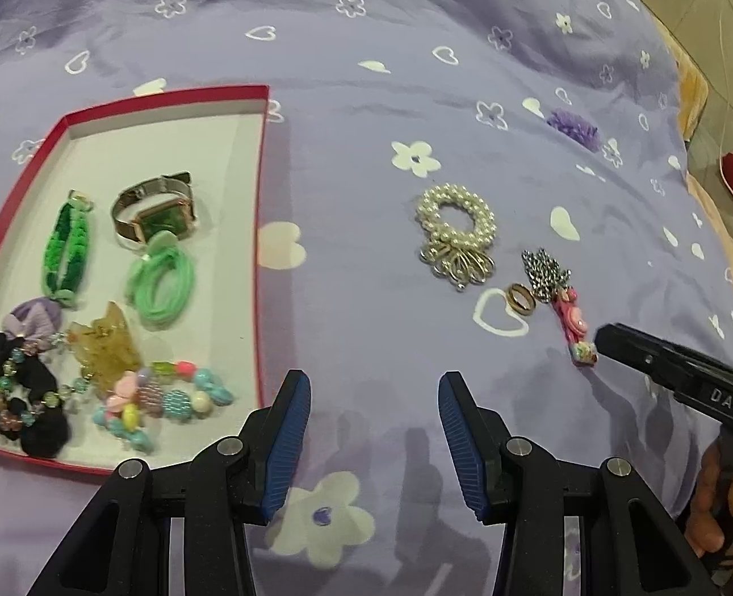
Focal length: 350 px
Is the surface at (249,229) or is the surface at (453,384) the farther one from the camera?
the surface at (249,229)

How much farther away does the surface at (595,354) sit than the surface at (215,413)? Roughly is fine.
~49mm

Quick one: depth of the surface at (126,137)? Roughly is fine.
~229mm

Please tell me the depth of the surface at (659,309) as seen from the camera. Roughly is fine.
~228mm

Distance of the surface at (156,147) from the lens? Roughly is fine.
~229mm

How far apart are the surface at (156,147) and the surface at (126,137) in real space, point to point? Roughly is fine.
~43mm

